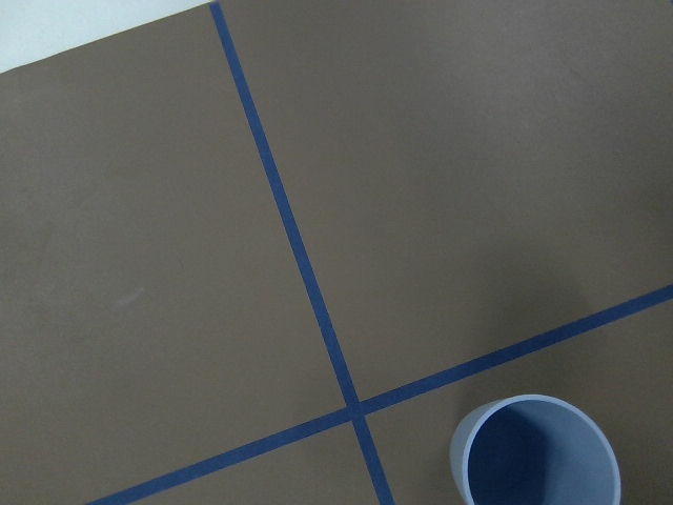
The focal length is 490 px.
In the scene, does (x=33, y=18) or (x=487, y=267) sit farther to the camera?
(x=33, y=18)

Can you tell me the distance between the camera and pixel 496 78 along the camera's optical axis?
1.419 ft

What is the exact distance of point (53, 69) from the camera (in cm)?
46.0

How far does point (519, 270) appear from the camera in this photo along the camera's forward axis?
385 mm

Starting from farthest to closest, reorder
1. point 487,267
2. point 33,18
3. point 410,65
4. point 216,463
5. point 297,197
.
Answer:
point 33,18 > point 410,65 > point 297,197 > point 487,267 > point 216,463

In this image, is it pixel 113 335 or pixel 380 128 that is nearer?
pixel 113 335

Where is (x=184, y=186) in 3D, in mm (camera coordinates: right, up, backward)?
(-131, 59, -420)

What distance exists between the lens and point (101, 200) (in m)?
0.42

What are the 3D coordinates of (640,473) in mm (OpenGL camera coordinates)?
(214, -154, -342)

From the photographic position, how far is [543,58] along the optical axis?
1.429 feet

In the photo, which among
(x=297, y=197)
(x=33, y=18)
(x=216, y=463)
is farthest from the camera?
(x=33, y=18)

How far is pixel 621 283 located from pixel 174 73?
0.42 meters

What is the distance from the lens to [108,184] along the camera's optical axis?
42.4cm

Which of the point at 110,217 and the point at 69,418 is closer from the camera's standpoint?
the point at 69,418

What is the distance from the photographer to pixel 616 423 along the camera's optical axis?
0.35m

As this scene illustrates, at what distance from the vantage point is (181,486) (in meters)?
0.35

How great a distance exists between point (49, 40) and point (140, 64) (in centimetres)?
10.8

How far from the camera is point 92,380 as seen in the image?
0.38 meters

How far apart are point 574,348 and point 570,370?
17 millimetres

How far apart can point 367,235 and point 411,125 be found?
10.7 centimetres

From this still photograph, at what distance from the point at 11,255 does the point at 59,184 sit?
0.07 metres

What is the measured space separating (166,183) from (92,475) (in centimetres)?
23.5

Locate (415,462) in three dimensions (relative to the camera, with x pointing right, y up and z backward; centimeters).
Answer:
(5.7, -14.9, -35.2)
